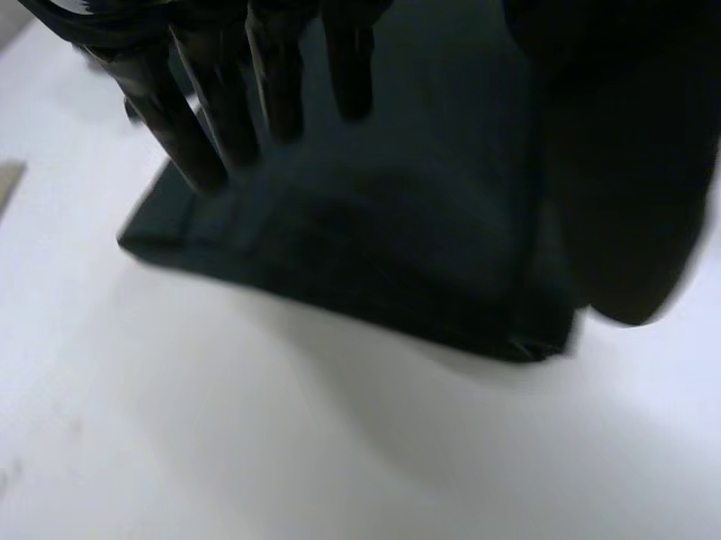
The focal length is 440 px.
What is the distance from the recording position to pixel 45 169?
1.222 feet

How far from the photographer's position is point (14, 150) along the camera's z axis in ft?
1.338

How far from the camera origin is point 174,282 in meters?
0.247

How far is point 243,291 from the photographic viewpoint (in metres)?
0.228

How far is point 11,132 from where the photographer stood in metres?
0.432

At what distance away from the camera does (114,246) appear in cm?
28.8
